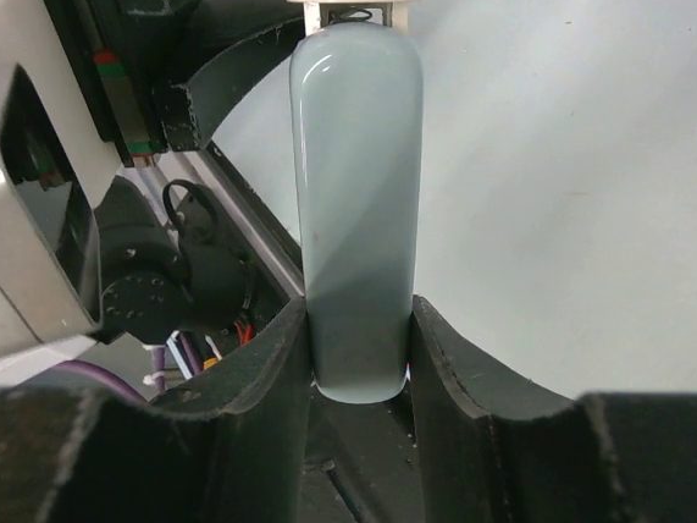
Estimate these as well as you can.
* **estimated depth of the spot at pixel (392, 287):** 12.2 cm.
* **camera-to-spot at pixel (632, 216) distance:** 23.5 cm.
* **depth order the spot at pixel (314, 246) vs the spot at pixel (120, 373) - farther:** The spot at pixel (120, 373).
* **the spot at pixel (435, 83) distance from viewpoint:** 30.6 cm.
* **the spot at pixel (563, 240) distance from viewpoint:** 25.2 cm.
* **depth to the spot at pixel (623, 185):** 23.9 cm.
